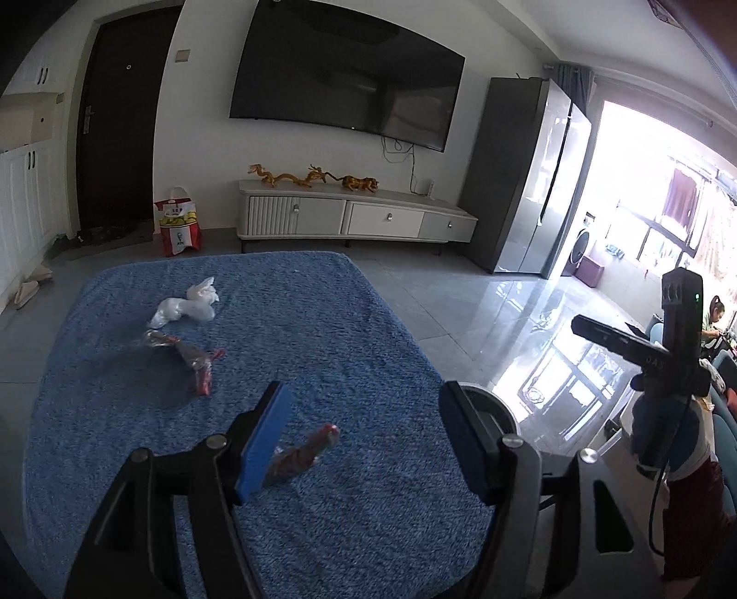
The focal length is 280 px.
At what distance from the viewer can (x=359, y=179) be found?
1.730 meters

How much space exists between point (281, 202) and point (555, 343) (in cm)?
182.5

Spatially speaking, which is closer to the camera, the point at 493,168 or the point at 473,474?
the point at 473,474

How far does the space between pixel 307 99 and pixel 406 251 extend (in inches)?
51.23

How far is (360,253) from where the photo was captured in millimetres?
1874

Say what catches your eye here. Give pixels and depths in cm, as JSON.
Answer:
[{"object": "white TV cabinet", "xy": [354, 216], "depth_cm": 168.4}, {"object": "fridge", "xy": [529, 180], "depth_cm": 168.5}, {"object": "blue towel", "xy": [322, 322], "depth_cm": 43.2}, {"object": "crumpled white plastic bag", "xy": [189, 306], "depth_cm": 36.0}, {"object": "red wrapper", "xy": [303, 453], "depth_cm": 22.7}]

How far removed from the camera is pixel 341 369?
0.363m

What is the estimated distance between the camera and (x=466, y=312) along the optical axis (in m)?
1.511

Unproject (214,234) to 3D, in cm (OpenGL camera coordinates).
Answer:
(-95.8, 48.5, -158.4)

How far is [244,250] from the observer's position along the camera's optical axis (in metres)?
1.524

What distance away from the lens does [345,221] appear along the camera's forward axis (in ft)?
5.516

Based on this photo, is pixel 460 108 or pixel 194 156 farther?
pixel 460 108

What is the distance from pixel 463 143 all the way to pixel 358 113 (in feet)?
3.291

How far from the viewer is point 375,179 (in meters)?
1.876

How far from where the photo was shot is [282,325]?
1.342 ft

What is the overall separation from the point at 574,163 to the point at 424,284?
1.932m

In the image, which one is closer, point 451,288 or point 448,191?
point 451,288

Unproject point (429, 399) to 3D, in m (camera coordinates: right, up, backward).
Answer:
(0.083, -0.114, -0.345)
